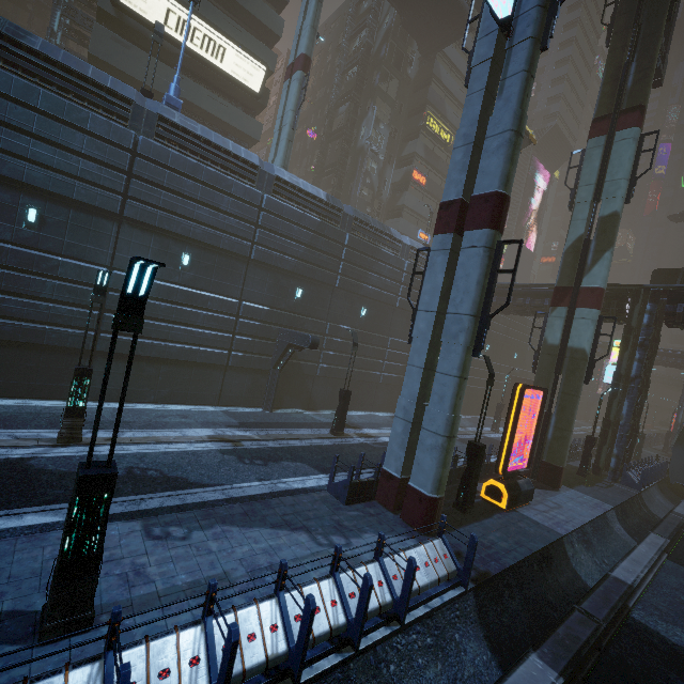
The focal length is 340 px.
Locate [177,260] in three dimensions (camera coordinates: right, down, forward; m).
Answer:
(-7.98, -3.98, 16.64)

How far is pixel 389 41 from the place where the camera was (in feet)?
116

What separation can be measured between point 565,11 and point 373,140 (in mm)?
49899

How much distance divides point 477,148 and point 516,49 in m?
2.73

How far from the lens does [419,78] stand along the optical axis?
130 feet

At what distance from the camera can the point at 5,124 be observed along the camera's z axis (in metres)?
12.4

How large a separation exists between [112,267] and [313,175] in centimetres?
3026

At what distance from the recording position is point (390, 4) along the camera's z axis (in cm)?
3591

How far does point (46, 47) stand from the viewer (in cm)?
1327

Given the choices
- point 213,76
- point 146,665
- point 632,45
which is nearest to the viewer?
point 146,665

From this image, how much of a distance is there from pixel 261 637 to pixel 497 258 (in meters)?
10.0

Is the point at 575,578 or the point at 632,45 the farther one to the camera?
the point at 632,45

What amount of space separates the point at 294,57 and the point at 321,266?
1422 centimetres

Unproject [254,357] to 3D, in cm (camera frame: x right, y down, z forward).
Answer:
(-500, 89, 1962)

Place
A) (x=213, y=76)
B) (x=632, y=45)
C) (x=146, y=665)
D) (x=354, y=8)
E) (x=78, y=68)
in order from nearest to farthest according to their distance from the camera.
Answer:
(x=146, y=665), (x=78, y=68), (x=632, y=45), (x=213, y=76), (x=354, y=8)

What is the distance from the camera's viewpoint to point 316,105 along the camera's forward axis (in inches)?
1774

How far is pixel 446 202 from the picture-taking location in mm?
11086

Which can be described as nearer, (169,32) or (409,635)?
(409,635)

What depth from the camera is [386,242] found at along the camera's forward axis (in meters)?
25.2

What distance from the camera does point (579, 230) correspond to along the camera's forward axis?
17750 mm

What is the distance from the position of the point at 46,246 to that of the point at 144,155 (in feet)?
18.3

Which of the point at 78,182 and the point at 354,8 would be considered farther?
the point at 354,8

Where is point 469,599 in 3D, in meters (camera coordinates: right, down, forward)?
(3.01, 6.05, 8.05)
